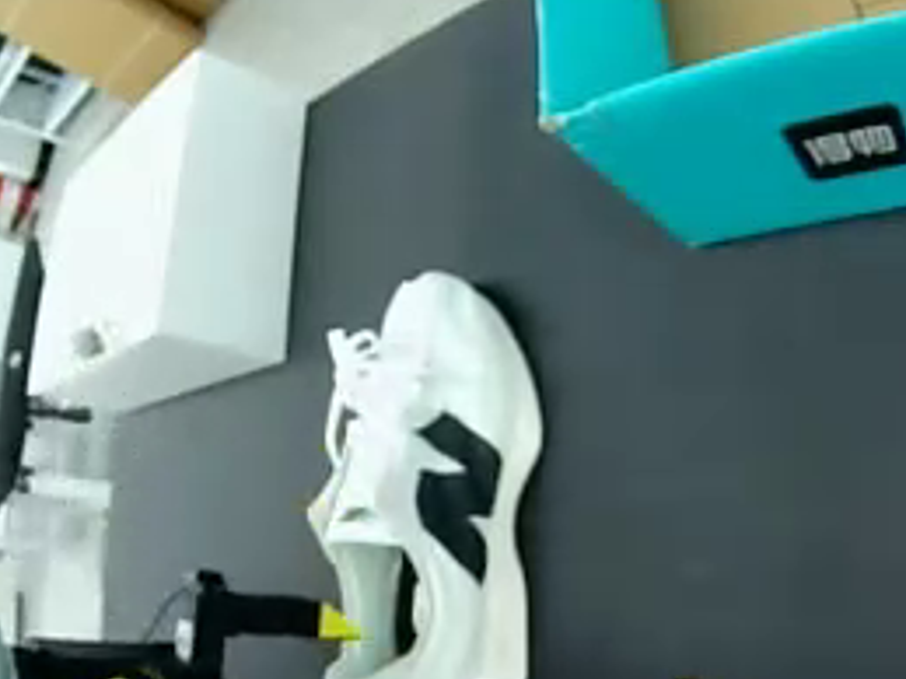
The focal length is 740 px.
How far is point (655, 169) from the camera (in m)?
0.333
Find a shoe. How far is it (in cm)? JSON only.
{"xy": [439, 414], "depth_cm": 45.8}
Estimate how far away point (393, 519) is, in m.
0.417
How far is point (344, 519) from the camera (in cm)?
43.1
